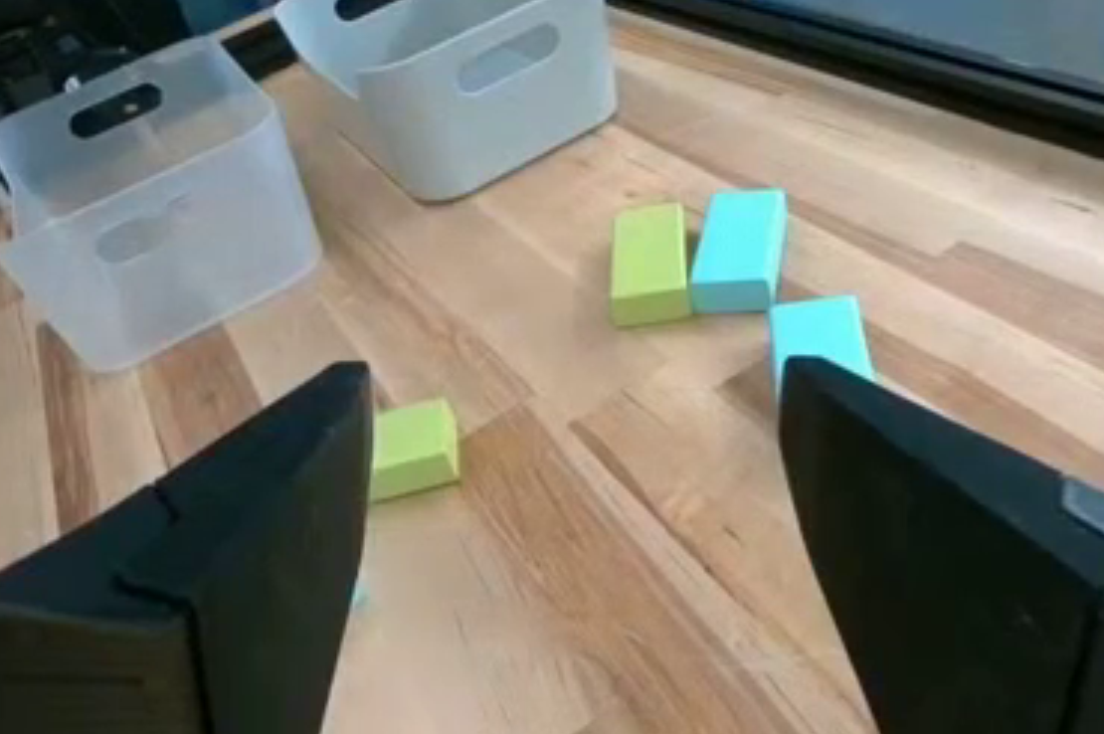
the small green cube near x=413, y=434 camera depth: 33.8 centimetres
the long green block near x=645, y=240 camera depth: 39.4 centimetres
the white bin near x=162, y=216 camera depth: 42.7 centimetres
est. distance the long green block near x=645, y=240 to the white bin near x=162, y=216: 21.1 centimetres
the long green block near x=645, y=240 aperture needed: 2.9 centimetres
